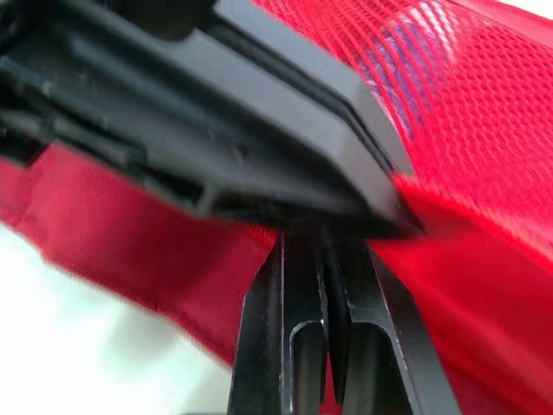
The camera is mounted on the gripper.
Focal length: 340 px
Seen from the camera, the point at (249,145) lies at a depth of 6.2 cm.
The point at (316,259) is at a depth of 6.9 cm.
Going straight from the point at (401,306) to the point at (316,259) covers 1.8 cm.
